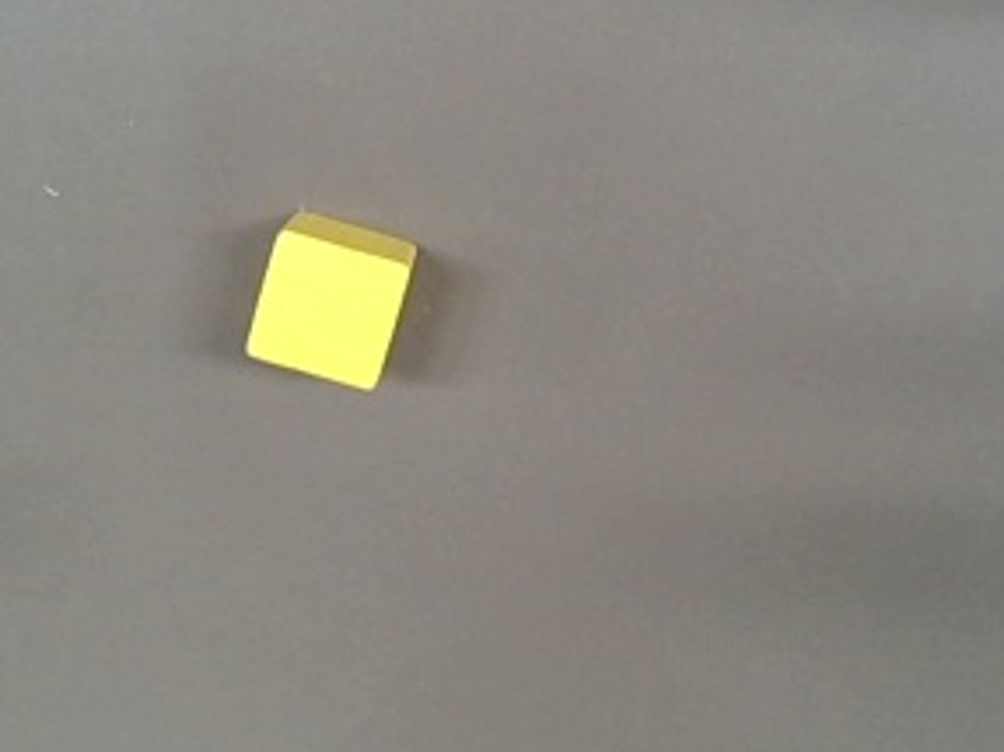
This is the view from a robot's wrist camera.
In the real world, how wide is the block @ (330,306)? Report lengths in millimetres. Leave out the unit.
53
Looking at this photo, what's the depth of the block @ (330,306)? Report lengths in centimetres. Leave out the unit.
49.1
